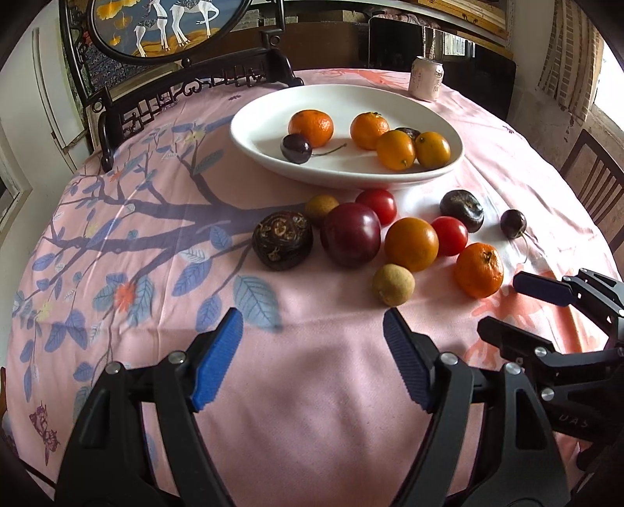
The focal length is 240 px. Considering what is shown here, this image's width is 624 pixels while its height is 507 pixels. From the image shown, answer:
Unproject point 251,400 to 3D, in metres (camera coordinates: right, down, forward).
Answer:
(-0.033, 0.084, 0.109)

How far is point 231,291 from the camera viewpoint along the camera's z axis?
15.0 cm

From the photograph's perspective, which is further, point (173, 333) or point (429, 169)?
point (429, 169)

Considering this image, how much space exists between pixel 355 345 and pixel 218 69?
48.2 cm

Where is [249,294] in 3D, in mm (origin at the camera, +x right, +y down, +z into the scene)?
(-40, 30, 148)

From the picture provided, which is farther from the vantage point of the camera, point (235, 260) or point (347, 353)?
point (235, 260)

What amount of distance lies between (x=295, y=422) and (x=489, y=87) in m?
1.90

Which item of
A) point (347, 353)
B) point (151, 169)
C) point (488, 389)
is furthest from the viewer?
point (151, 169)

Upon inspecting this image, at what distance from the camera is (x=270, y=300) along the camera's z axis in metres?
0.15

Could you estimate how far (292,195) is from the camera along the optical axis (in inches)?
7.88

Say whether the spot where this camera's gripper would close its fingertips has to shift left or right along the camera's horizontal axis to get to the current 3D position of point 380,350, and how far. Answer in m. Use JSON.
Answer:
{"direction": "right", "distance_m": 0.040}

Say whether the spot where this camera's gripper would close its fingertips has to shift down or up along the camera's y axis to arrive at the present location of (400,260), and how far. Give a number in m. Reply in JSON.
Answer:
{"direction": "up", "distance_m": 0.027}

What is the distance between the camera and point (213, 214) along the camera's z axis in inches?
7.48

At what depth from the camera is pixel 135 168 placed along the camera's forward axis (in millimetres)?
255

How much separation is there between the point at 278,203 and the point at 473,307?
0.559ft

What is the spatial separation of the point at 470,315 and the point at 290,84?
473 mm

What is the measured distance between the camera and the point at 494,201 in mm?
198

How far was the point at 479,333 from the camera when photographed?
0.12m

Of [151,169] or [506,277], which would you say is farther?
[151,169]

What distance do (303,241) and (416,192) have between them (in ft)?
0.40

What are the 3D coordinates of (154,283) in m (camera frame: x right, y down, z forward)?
(-0.119, 0.027, 0.151)

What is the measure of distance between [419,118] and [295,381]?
12.90 inches

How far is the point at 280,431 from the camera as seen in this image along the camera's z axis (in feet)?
0.32

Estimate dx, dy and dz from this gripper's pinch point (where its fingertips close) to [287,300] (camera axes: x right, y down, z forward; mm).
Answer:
(-15, -2, 15)

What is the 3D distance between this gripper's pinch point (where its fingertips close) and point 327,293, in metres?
0.02

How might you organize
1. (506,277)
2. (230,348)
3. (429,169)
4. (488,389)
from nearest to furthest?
(488,389)
(230,348)
(506,277)
(429,169)

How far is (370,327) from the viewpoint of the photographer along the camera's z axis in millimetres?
134
